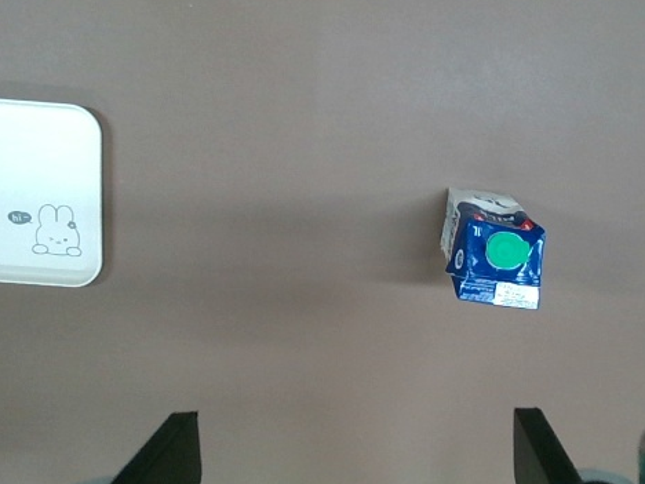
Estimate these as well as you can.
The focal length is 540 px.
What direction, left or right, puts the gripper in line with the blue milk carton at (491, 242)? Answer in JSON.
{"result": "right"}
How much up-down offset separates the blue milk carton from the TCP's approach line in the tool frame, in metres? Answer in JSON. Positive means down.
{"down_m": -0.011}
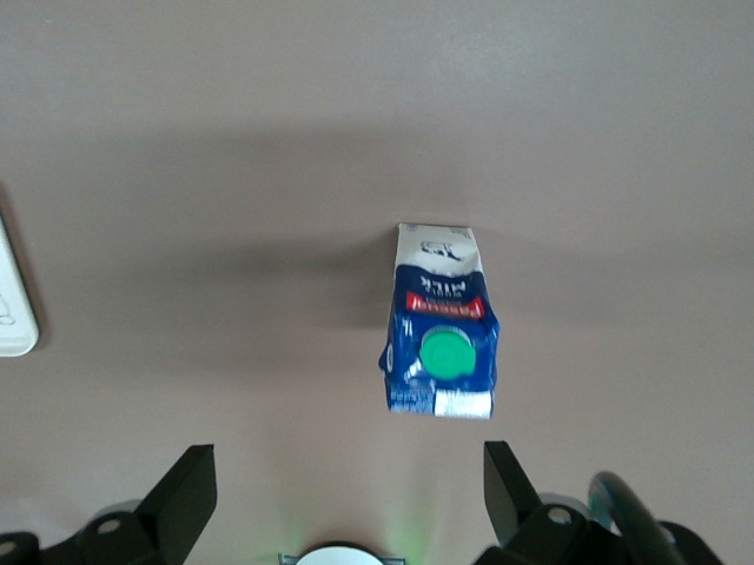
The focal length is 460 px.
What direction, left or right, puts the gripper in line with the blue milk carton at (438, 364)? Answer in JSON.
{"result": "right"}
